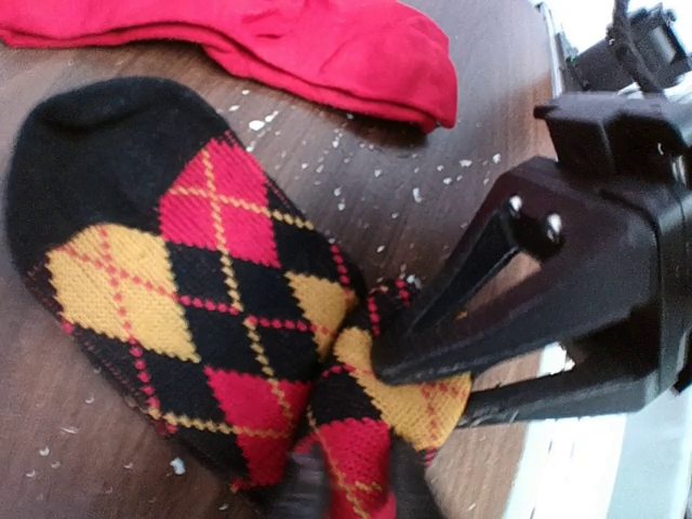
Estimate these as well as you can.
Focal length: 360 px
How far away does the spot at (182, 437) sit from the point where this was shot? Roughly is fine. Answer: about 8 cm
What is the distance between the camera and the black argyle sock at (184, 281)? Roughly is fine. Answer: about 9 cm
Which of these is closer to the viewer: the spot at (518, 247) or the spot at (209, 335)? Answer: the spot at (209, 335)
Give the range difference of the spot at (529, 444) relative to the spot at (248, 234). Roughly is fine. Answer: about 6 cm
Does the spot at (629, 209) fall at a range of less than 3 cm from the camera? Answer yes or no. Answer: no
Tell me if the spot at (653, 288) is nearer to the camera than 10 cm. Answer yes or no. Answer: yes
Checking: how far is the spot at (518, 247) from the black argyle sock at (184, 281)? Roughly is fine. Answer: about 10 cm
